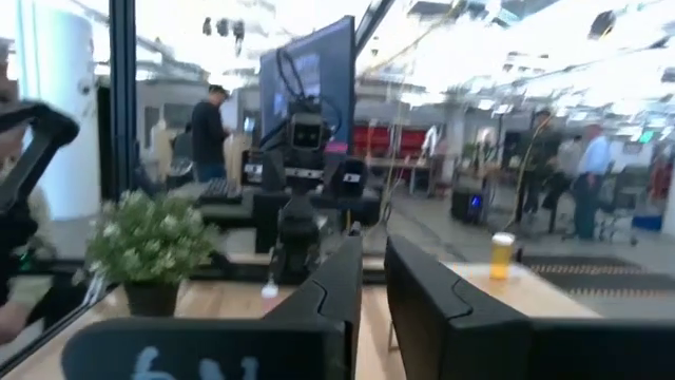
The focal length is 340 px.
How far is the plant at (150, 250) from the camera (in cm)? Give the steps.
Physical size ≈ 13.1 cm
Edge pixels: (146, 281), (158, 199)
Size in pixels = √((158 − 146)² + (281 − 199)²) = 83 px
Depth = focal length × physical size ÷ size in pixels = 340 × 13.1 ÷ 83 = 53.7 cm
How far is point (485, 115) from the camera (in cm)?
441.2
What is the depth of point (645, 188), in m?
4.159
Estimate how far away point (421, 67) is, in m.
4.393
